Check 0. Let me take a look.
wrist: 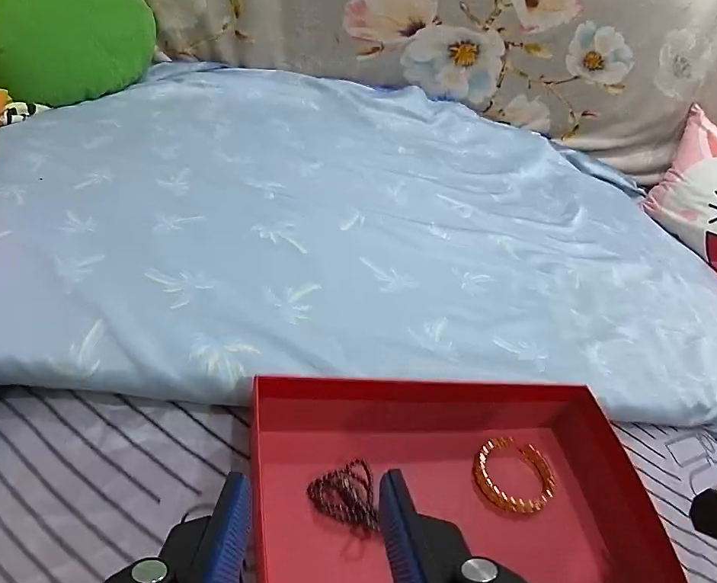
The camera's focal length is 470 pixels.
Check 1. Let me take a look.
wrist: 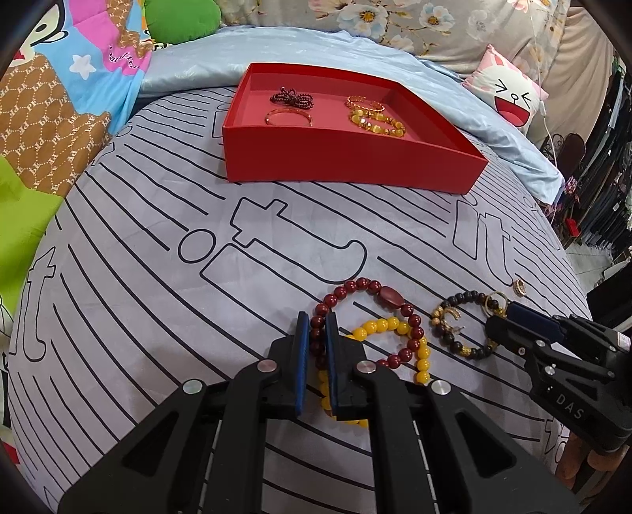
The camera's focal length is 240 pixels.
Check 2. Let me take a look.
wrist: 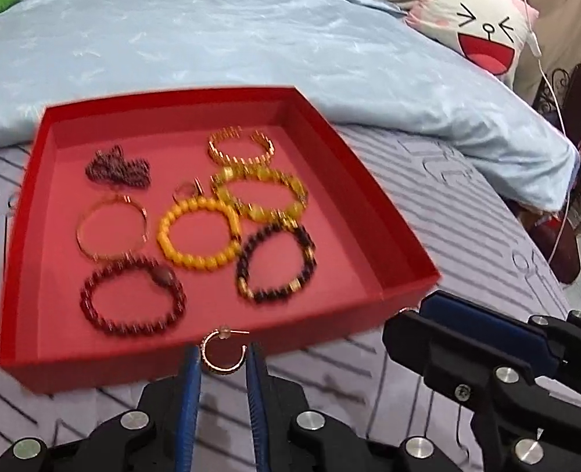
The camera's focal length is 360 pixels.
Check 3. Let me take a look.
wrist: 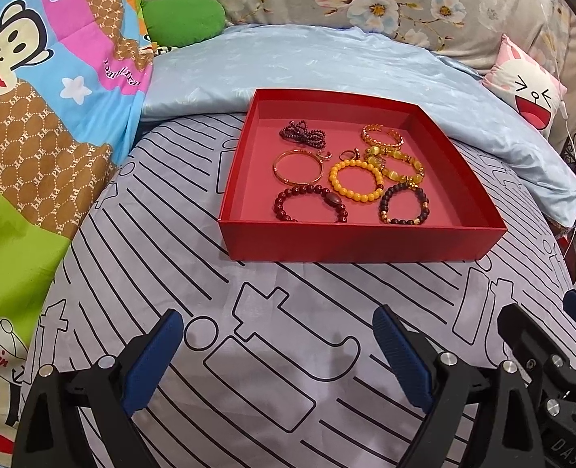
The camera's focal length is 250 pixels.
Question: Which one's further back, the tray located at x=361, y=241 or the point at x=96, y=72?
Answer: The point at x=96, y=72.

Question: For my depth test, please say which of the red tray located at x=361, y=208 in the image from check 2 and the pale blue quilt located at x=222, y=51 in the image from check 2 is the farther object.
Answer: The pale blue quilt.

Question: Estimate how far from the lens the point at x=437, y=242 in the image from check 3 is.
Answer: 6.7in.

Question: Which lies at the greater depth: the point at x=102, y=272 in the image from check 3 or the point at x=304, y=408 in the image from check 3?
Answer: The point at x=102, y=272 in the image from check 3.

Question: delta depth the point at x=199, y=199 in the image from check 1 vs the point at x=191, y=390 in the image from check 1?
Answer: 3.9in.

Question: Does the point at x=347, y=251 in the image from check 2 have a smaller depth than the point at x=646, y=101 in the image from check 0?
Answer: Yes.

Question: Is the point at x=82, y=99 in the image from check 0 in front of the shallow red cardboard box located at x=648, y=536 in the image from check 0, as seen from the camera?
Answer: No.

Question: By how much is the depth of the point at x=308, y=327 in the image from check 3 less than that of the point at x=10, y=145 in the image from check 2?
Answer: 4.1in.

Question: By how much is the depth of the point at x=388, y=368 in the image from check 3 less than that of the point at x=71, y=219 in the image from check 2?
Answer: 3.4in.

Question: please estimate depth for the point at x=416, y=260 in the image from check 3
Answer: 7.5in.

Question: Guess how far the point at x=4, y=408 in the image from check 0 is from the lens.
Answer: 9.1in.

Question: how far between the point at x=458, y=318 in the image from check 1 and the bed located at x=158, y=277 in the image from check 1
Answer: 7.7in.

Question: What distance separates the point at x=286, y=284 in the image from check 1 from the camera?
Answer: 5.4in.

